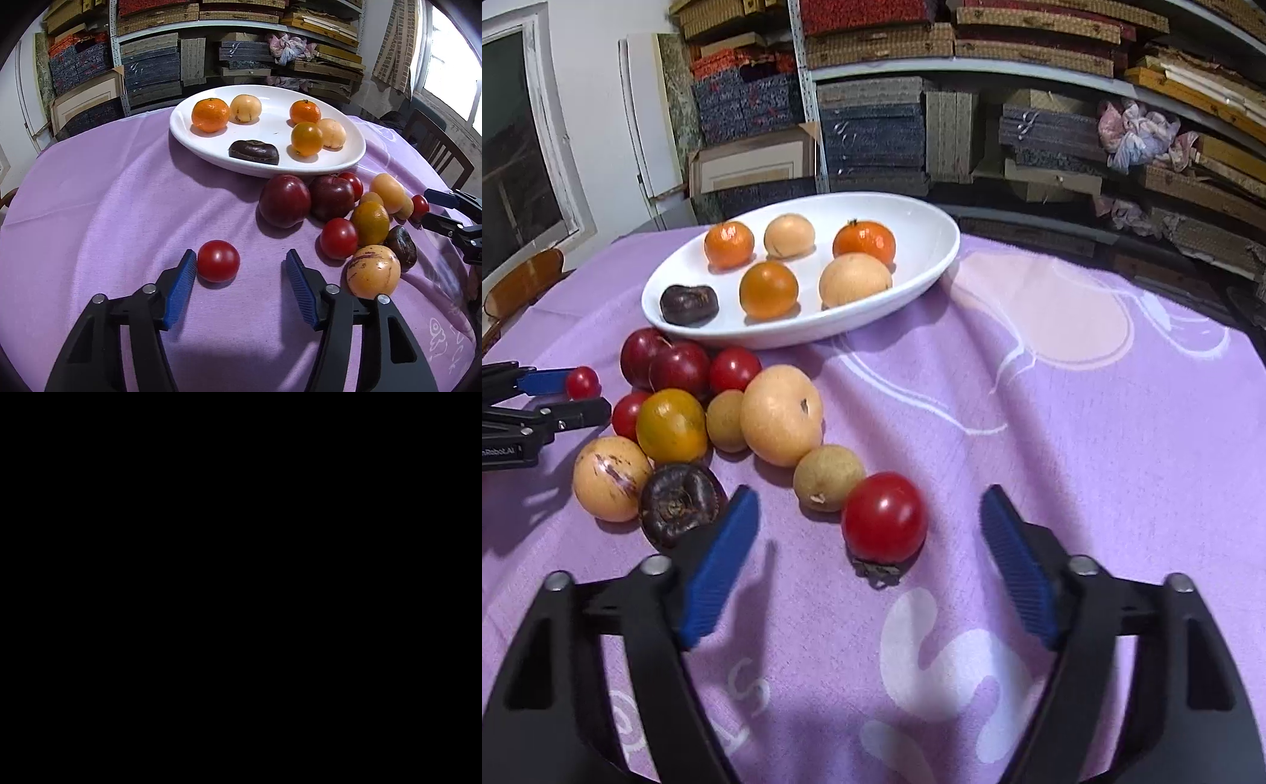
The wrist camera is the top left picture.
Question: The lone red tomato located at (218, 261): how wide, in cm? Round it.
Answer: 3 centimeters.

